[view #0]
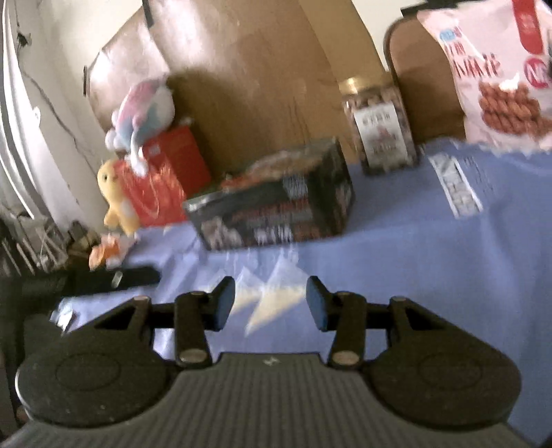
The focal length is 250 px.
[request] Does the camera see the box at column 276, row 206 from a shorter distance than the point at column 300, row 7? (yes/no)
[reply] yes
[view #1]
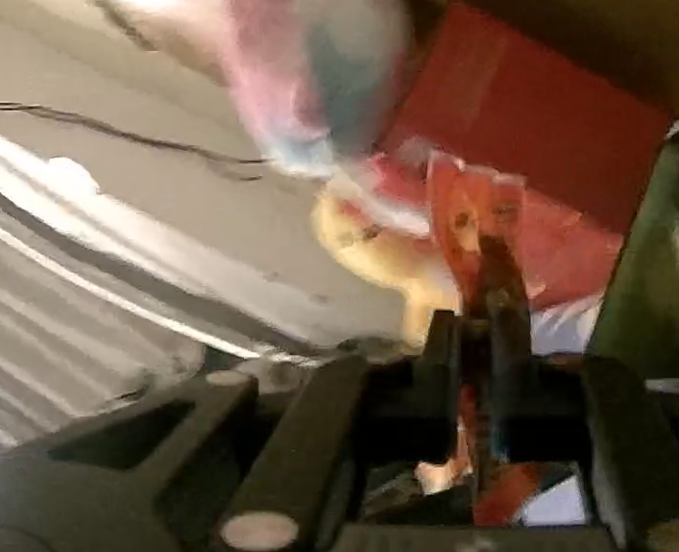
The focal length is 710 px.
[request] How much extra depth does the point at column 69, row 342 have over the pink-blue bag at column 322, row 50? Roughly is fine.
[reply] 1649 millimeters
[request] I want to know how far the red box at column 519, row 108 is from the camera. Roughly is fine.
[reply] 411 millimeters
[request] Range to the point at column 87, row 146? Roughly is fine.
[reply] 856 millimeters
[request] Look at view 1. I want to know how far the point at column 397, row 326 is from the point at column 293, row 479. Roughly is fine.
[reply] 802 millimeters
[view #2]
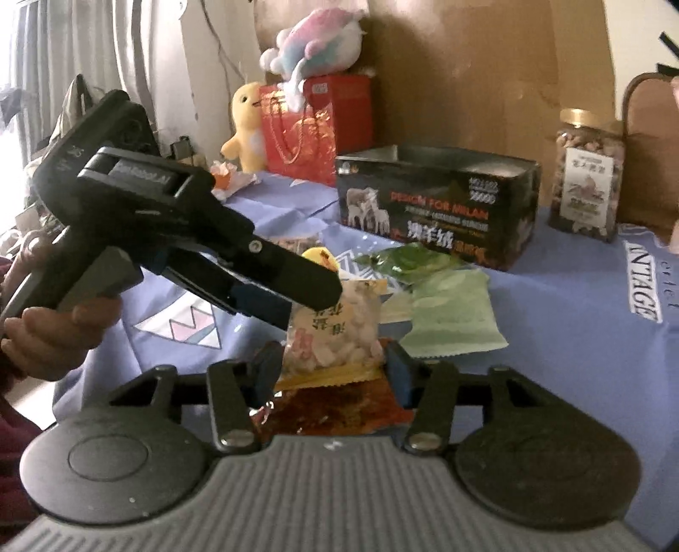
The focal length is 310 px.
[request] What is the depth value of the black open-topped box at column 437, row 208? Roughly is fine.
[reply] 263 millimeters
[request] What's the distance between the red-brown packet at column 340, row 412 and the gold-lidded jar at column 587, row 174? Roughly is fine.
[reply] 356 millimeters
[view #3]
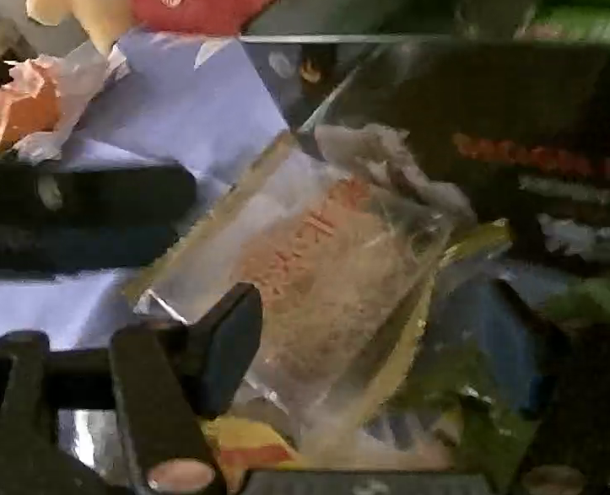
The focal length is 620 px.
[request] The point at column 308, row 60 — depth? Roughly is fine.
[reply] 166 millimeters
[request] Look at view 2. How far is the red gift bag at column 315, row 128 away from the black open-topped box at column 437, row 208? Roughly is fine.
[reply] 318 millimeters
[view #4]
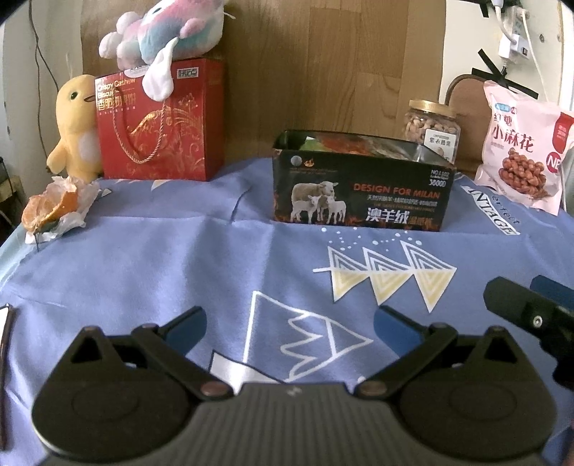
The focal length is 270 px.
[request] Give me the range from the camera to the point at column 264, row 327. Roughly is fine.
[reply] 180 millimeters
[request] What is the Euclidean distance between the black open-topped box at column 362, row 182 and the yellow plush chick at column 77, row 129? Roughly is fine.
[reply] 460 millimeters
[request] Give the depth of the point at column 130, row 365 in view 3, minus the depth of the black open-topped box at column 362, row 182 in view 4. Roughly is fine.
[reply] -173 millimeters
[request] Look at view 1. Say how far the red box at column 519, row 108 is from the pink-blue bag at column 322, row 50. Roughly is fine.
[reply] 122 millimeters
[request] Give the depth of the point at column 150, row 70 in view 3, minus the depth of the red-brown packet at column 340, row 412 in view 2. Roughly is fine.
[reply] 240 millimeters
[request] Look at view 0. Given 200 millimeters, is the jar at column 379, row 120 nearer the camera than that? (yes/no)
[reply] no
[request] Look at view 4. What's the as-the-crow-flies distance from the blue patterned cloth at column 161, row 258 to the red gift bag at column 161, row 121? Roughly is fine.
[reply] 212 millimeters
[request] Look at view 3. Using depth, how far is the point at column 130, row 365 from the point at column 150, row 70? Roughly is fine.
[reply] 343 millimeters
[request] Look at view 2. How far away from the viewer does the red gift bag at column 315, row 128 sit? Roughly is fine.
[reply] 492 millimeters
